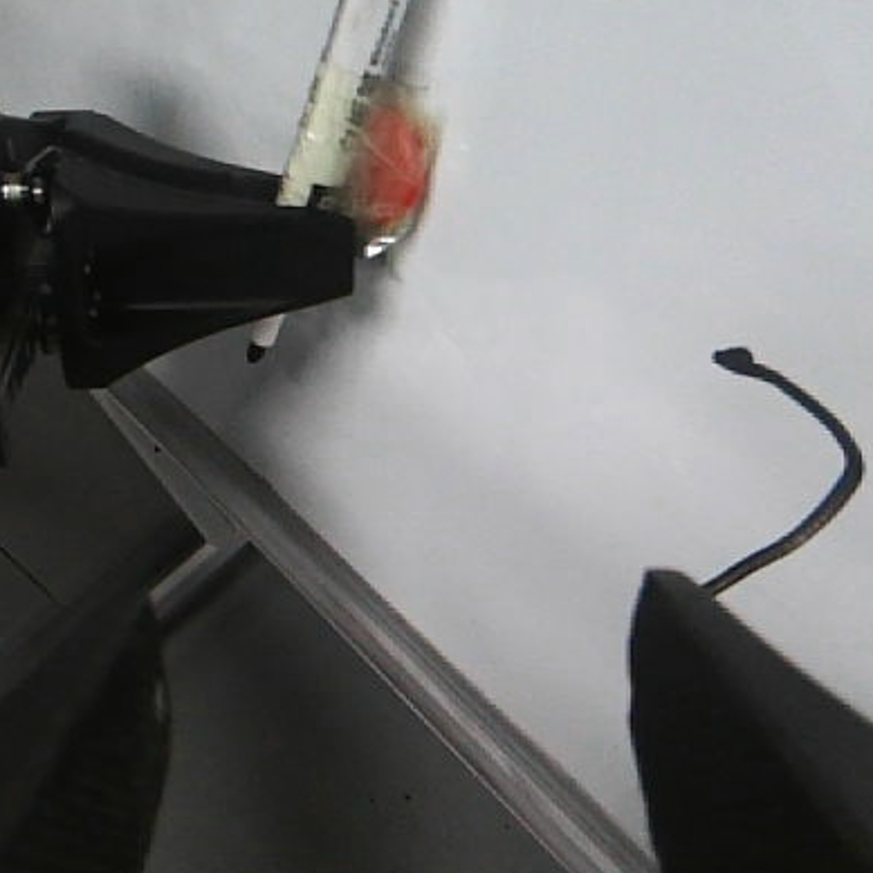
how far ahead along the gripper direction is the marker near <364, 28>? 16.6 cm
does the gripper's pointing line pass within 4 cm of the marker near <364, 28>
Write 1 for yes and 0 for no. 0
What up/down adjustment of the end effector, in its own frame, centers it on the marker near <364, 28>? 5.4 cm up
